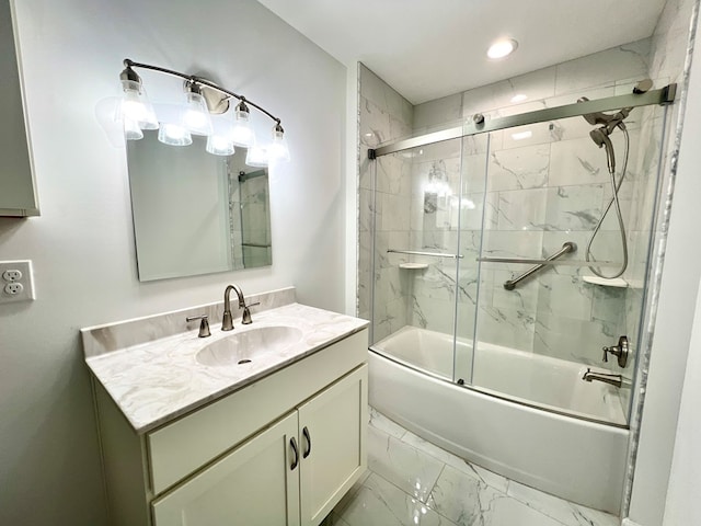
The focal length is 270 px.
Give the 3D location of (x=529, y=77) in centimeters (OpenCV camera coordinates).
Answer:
(125, -130, 188)

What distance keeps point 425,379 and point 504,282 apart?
103cm

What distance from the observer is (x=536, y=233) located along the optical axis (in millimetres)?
1961

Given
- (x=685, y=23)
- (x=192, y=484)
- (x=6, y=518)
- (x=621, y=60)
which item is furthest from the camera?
(x=621, y=60)

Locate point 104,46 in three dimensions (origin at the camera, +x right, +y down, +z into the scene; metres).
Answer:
(-0.80, -0.70, 0.88)

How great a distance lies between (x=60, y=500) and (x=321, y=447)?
2.77 ft

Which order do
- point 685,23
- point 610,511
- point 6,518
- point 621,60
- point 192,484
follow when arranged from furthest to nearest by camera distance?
point 621,60 → point 610,511 → point 685,23 → point 6,518 → point 192,484

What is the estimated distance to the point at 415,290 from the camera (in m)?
2.48

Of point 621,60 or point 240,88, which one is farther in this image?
point 621,60

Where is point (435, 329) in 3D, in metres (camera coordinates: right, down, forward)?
(0.74, 0.58, 2.35)

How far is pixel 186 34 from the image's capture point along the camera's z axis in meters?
1.07

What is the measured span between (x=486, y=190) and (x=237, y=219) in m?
1.83

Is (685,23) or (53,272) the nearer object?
(53,272)

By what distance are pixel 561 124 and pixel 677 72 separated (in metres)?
0.74

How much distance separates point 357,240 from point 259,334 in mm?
960

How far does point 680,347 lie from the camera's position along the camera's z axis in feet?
3.20

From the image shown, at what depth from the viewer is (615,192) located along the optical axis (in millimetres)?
1671

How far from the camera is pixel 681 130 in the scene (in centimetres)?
97

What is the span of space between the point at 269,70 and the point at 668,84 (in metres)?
1.75

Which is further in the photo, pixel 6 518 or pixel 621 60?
pixel 621 60

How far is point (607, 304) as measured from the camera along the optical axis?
1736 mm

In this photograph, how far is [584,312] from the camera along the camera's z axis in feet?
6.00

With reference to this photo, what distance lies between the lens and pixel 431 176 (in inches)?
90.6
